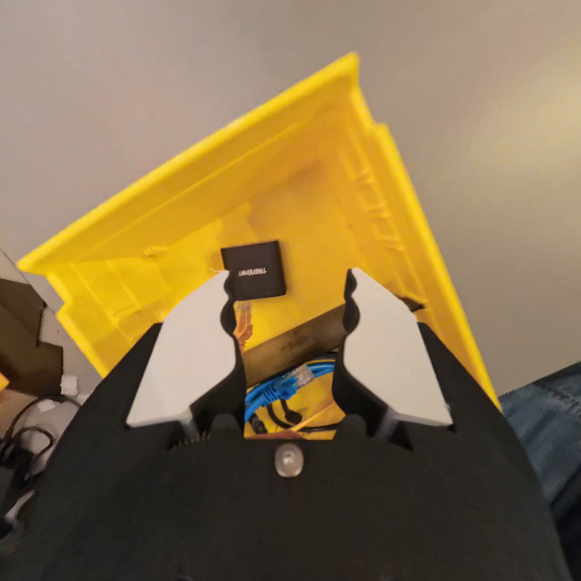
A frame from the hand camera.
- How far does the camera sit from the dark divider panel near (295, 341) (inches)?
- 8.5 in
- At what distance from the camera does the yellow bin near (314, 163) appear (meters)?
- 0.215 m
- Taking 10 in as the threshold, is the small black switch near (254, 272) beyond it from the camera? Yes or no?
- no
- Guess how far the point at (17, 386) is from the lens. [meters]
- 0.289 m
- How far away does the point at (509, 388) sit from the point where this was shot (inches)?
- 10.4 in
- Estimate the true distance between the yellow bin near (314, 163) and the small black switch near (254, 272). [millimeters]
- 109 mm
